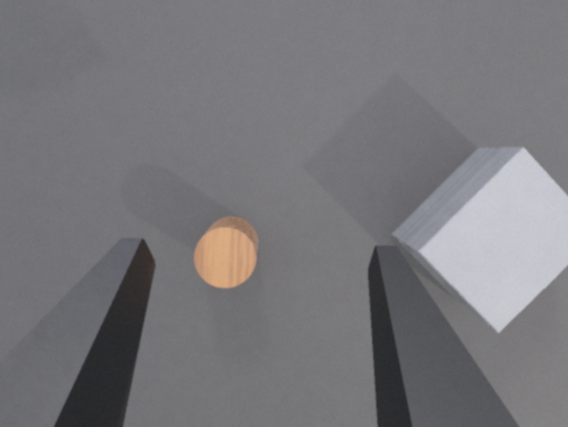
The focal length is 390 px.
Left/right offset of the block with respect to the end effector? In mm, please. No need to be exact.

93 mm right

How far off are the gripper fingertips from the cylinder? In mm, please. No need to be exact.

55 mm

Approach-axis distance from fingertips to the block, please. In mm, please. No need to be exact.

34 mm

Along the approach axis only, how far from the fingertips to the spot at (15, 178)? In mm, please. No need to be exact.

60 mm

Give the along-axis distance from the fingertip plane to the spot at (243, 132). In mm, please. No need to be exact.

83 mm

